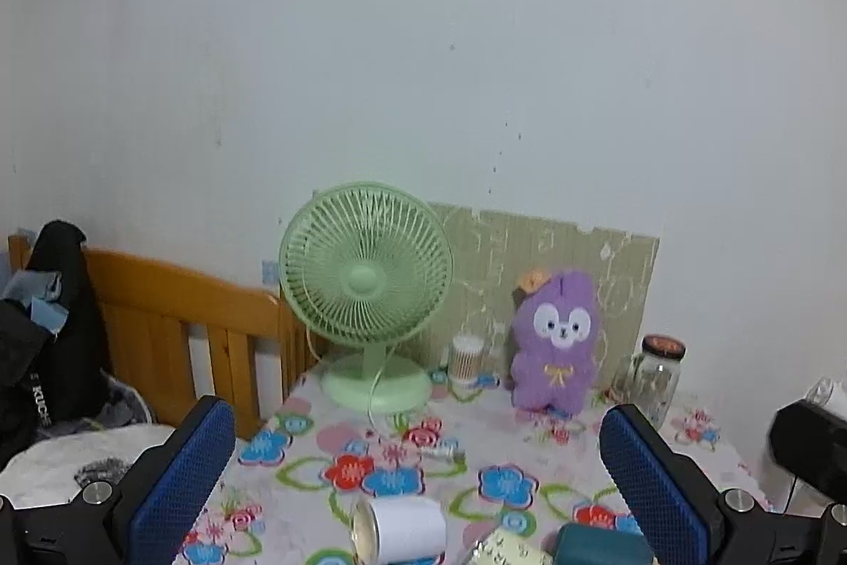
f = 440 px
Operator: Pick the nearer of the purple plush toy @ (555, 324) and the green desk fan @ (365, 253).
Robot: The green desk fan.
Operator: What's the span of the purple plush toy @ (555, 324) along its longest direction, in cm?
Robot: My estimate is 21.2 cm.
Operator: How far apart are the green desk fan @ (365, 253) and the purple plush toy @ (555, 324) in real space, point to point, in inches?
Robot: Around 12.5 in.
